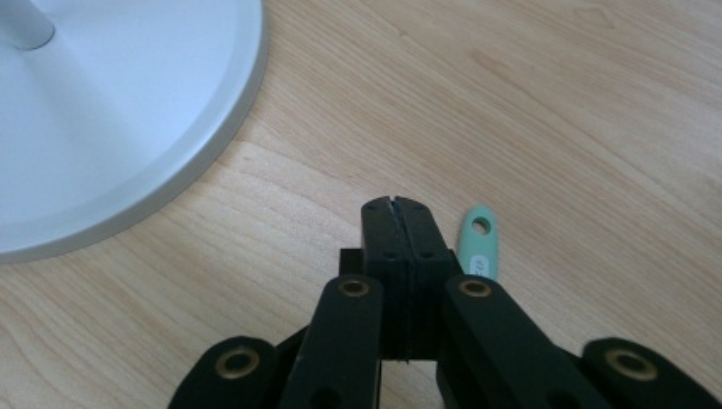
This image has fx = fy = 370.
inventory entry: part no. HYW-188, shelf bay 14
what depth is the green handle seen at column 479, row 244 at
about 5.6 inches
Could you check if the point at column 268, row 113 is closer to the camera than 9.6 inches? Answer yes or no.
yes
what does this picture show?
a black gripper over a light wood-grain surface, with a mint-green handle partly hidden behind it and a round pale base with a post at the upper left.
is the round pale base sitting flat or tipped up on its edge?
it's sitting flat on the surface.
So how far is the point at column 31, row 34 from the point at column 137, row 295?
about 4.9 inches
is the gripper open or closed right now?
it's closed
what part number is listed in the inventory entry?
the part number listed is HYW-188.
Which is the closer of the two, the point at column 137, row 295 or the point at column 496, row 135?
the point at column 137, row 295
